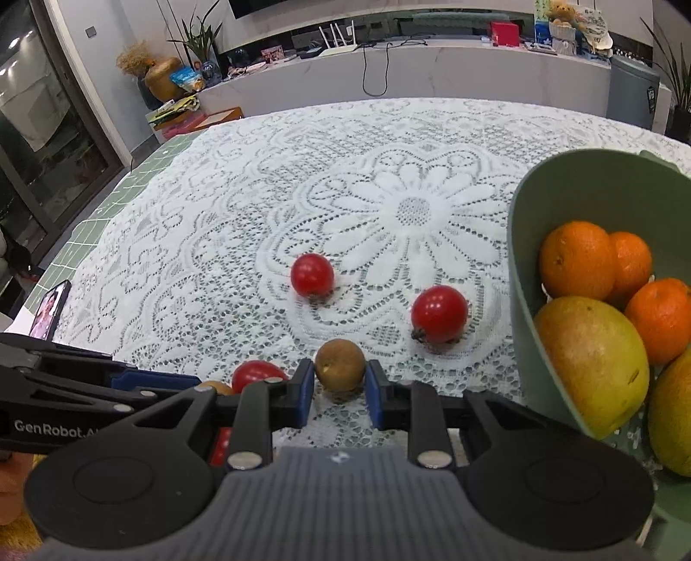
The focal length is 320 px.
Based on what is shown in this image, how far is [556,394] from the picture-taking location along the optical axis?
69mm

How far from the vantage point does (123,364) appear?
157 mm

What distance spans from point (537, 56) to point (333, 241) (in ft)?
5.030

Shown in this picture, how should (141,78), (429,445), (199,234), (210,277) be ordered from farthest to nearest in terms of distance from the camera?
1. (141,78)
2. (199,234)
3. (210,277)
4. (429,445)

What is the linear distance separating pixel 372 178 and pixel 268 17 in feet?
6.389

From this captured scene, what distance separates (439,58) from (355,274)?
1.506 m

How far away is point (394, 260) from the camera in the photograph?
0.221 meters

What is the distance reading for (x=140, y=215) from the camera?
376 millimetres

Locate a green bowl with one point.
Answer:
[531,302]

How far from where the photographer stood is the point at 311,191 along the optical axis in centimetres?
30.5

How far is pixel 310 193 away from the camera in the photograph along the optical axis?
0.989 feet

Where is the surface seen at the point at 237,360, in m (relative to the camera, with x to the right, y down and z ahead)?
(-0.066, 0.046, 0.199)

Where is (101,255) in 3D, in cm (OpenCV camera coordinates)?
(-32.7, -4.8, 35.5)

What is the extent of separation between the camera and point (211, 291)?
24.8cm

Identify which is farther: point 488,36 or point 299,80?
point 299,80

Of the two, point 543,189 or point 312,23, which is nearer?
point 543,189

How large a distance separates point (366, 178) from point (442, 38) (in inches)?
64.37

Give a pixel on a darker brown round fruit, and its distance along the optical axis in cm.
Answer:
(339,365), 14.4 cm

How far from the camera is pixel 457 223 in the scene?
22.9 centimetres

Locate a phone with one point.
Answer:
(49, 314)
